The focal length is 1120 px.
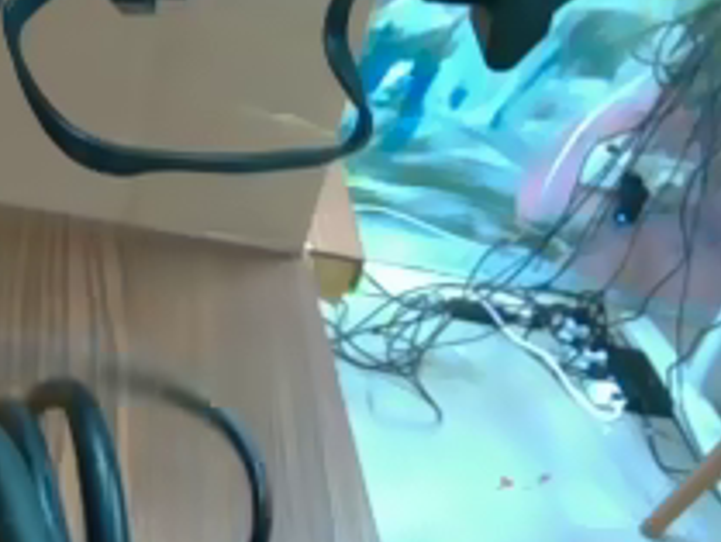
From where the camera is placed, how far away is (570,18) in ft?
8.330

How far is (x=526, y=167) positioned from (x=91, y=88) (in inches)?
78.95

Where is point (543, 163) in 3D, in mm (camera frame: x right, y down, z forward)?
(390, -234, 2701)

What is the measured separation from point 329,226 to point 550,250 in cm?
190.0

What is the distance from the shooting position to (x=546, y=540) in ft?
6.547

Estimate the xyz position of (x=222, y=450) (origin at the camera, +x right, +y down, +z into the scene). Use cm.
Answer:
(-8.0, 10.3, 64.1)

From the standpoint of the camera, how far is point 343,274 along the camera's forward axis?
2.922 feet

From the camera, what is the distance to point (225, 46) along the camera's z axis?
773mm

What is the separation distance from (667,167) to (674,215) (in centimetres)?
10.4

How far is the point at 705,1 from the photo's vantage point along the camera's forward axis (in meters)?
2.463

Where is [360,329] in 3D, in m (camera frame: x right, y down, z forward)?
(-0.009, 0.124, 2.397)

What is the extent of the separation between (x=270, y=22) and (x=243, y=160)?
0.094 metres

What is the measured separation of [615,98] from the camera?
259.7cm

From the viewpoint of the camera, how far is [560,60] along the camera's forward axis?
8.474 ft

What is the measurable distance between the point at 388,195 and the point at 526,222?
1.055ft

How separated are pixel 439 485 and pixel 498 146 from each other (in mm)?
924

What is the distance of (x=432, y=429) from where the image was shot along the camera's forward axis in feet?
7.166

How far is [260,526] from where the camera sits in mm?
593
